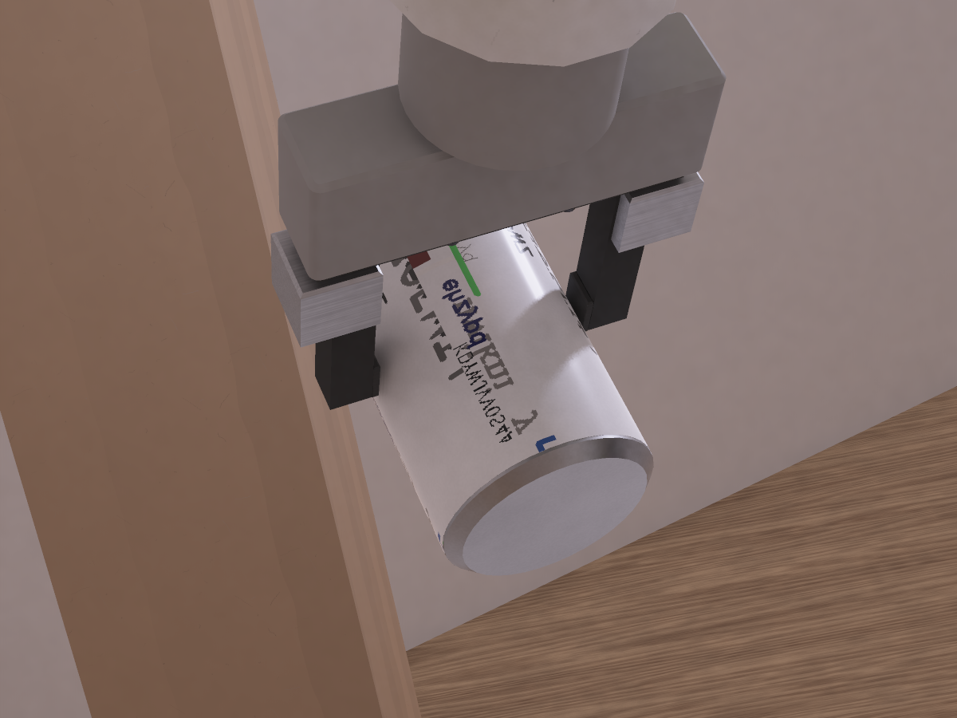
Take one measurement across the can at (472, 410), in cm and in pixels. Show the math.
True span ≈ 6.4 cm
Endpoints: (396, 446), (596, 354)
Span in pixels = sqrt((596 - 396)^2 + (446 - 354)^2) = 220 px
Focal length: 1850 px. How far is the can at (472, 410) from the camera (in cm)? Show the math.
Distance = focal length * true span / span in pixels = 1850 * 6.4 / 220 = 53.8 cm
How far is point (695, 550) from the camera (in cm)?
315.1
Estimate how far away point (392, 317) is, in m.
0.539
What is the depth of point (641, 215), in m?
0.515
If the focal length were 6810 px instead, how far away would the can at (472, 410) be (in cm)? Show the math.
Distance = focal length * true span / span in pixels = 6810 * 6.4 / 220 = 198.1 cm
